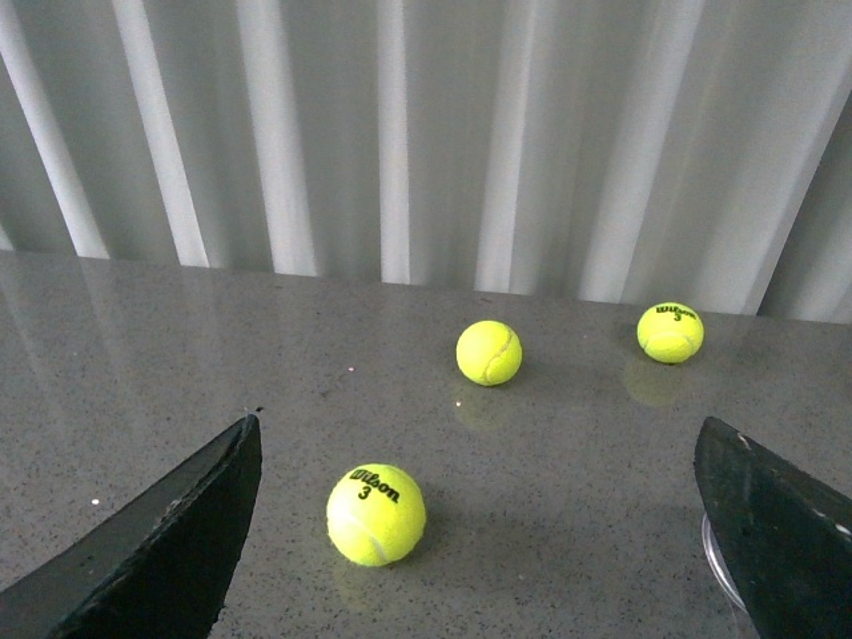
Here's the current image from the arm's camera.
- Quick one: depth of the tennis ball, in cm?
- 34.9cm.
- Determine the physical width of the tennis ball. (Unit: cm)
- 6.8cm.
